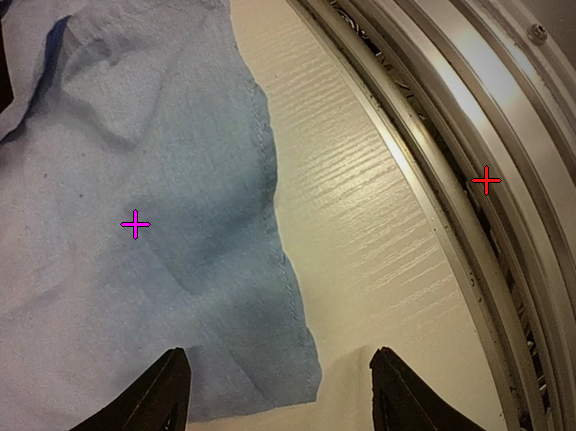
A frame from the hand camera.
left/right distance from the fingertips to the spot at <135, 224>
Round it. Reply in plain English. Around 6 cm to the left.
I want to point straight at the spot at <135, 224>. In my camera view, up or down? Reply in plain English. I'd say up.
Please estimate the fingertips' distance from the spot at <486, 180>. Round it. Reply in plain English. Close to 11 cm.
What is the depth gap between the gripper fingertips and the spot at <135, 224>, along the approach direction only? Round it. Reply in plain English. That'd be 5 cm.
